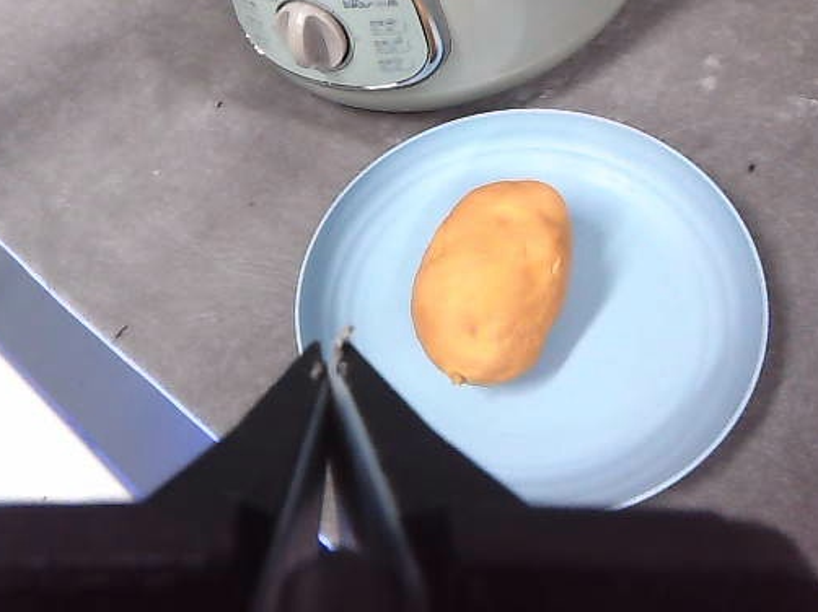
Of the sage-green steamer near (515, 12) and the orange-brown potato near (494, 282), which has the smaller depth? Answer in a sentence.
Checking the sage-green steamer near (515, 12) against the orange-brown potato near (494, 282), the one with less depth is the orange-brown potato.

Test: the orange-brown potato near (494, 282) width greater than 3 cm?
yes

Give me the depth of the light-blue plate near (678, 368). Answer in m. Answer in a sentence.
The depth of the light-blue plate near (678, 368) is 0.309 m.

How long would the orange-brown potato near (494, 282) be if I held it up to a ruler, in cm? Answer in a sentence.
Measured along its longest side, the orange-brown potato near (494, 282) is about 9.3 cm.

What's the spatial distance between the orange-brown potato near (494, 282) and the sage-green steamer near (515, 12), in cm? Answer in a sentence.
In the real scene, the orange-brown potato near (494, 282) and the sage-green steamer near (515, 12) are separated by 13.7 cm, point to point.

